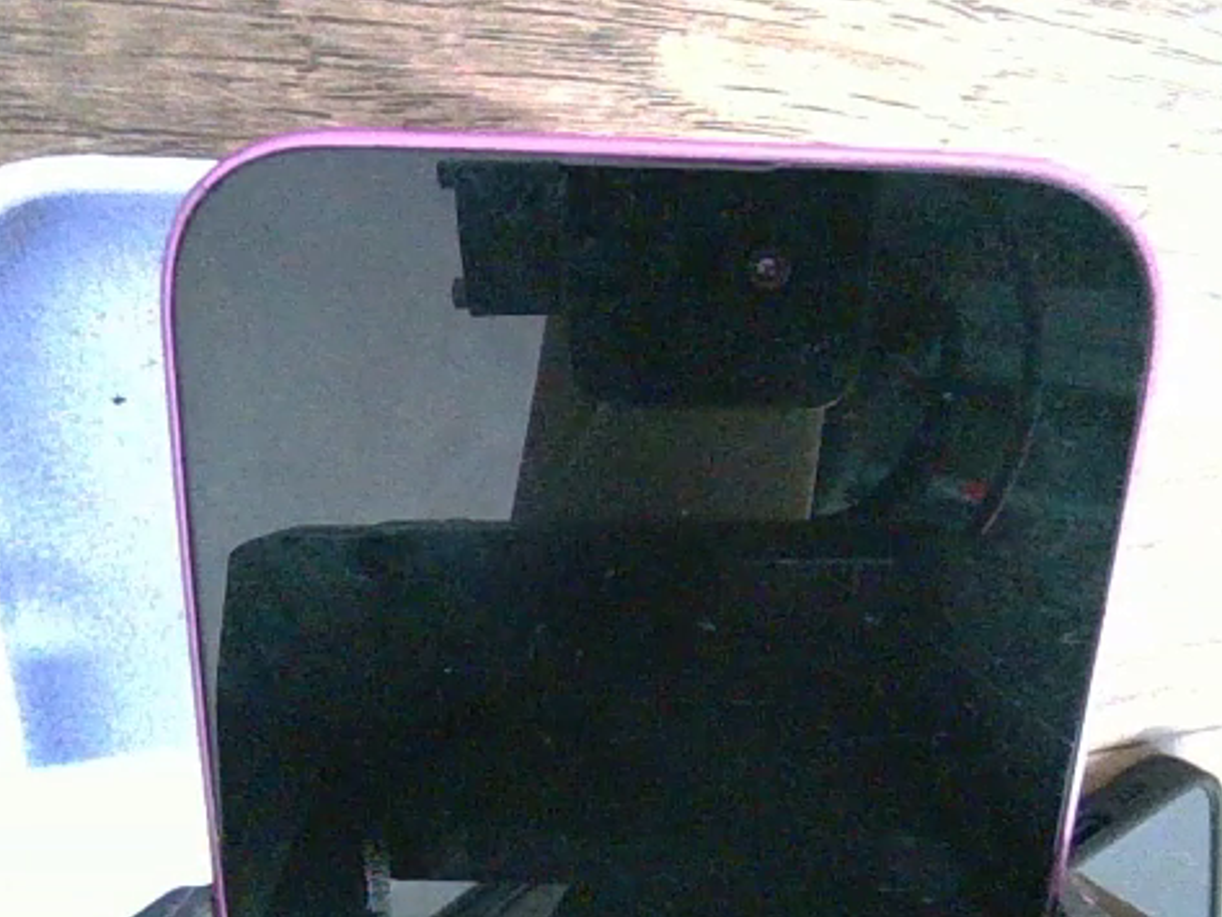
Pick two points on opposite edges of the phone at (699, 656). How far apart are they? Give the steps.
Real size ≈ 7.0 cm
Opposite edges: (195, 656), (1091, 656)
Size in pixels = 1091 − 195 = 896 px
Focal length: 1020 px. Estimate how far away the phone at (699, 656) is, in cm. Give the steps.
Distance = focal length × real size ÷ size in pixels = 1020 × 7.0 ÷ 896 = 8.0 cm
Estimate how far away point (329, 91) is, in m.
0.10
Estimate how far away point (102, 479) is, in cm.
10.5
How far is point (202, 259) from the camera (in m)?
0.07
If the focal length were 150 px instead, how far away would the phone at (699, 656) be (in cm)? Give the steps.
Distance = focal length × real size ÷ size in pixels = 150 × 7.0 ÷ 896 = 1.2 cm
